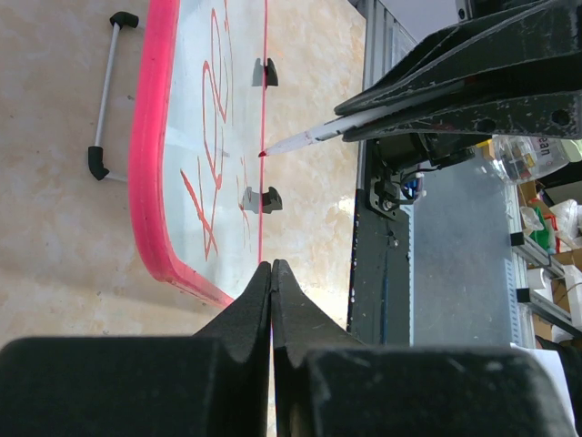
**Question:** Say the depth of point <110, 55>. (Unit: inches) Round it.
**Answer:** 13 inches.

**Question:** From the camera's point of view, how much farther is point <301, 97> than point <333, 127> (inches)? Round it.
**Answer:** 10 inches.

**Question:** Which of the two, point <473, 306> or point <316, 292>, is further from the camera?
**Answer:** Point <473, 306>.

**Question:** From where this photo was taken, how far away is point <329, 191> (inches)? Round it.
**Answer:** 19 inches.

